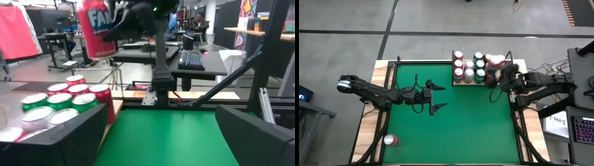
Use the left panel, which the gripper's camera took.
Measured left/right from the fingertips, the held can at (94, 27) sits 12.1 centimetres left.
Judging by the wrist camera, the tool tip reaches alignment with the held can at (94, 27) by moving up.
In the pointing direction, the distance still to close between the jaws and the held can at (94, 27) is 22.5 centimetres.
